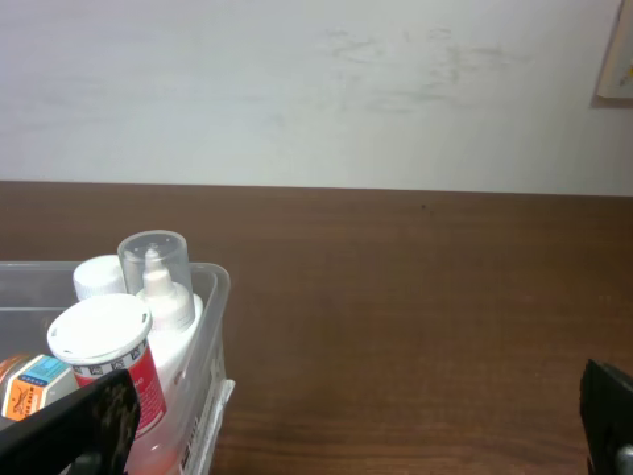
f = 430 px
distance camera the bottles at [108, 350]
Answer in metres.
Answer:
It's roughly 0.154 metres from the lens.
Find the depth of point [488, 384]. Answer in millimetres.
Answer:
Point [488, 384] sits about 309 millimetres away.
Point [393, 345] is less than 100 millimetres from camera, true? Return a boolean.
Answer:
false
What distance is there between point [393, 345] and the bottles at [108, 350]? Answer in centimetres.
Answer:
Best guess: 24.1 centimetres.
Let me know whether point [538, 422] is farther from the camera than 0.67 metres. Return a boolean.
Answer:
false
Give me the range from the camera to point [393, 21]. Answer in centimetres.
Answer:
Approximately 51.4 centimetres.
